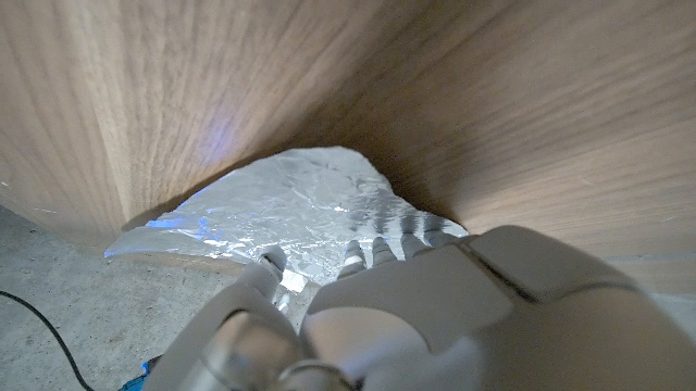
which nearer the spot at (163, 196) or the spot at (465, 147) = spot at (465, 147)
range to the spot at (188, 166) (m) = 0.138
depth offset the spot at (151, 349) relative to the spot at (58, 19) (m) = 0.845
the spot at (152, 338) distance from lens (m) = 0.926
